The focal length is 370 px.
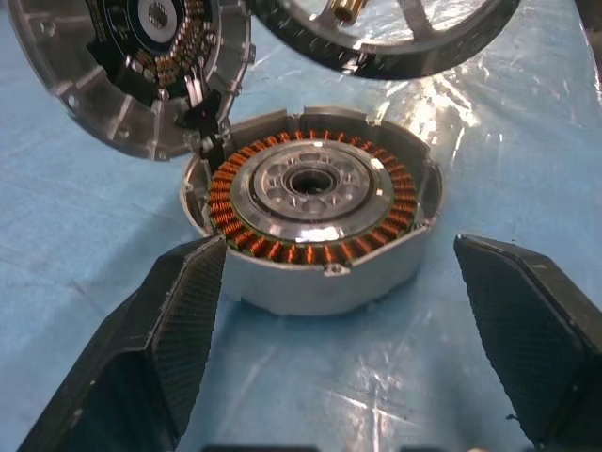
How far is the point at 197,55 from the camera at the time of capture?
0.447 feet

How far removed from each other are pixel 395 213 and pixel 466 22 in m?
0.07

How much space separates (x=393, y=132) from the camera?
0.15m

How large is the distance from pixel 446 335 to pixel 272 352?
5.8 centimetres

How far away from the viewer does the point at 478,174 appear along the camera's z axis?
18.7cm

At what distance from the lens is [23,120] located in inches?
8.97

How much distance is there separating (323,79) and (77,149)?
0.17 metres

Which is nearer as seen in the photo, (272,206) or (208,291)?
(208,291)

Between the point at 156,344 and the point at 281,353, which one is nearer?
the point at 156,344

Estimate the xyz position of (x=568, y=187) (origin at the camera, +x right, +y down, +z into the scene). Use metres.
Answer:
(0.129, -0.019, 0.179)

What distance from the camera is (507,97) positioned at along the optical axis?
25.0 cm

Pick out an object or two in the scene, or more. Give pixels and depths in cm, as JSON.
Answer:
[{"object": "motor housing", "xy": [316, 221], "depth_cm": 12.5}]

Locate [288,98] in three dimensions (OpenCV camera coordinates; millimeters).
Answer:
(-10, -86, 248)

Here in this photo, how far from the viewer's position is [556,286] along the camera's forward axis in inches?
2.73

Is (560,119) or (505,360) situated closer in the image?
(505,360)

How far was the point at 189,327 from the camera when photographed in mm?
77

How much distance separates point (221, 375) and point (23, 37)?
0.10 meters

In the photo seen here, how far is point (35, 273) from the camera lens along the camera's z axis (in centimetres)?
14.3
